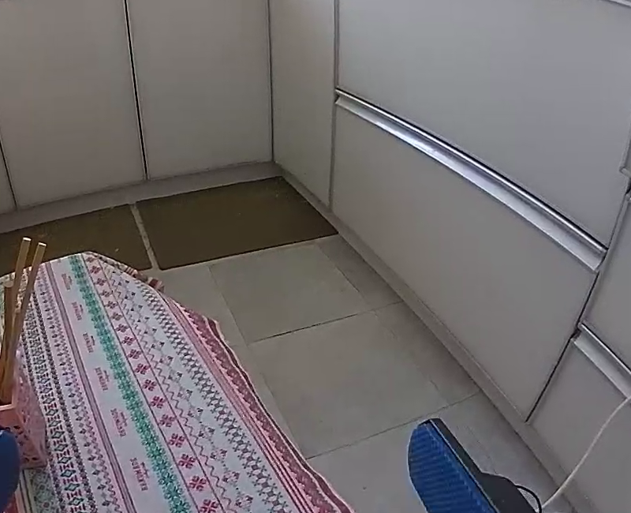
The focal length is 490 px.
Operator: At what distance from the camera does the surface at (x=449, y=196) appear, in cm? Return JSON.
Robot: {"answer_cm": 81.7}
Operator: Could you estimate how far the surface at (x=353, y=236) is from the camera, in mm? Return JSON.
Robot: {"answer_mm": 1219}
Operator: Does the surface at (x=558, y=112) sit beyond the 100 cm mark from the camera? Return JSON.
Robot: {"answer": false}
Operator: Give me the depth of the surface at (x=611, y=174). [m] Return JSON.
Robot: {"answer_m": 0.505}
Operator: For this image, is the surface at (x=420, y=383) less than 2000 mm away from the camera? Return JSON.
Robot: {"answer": true}
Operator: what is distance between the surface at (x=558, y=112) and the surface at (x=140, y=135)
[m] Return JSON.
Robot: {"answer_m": 1.110}
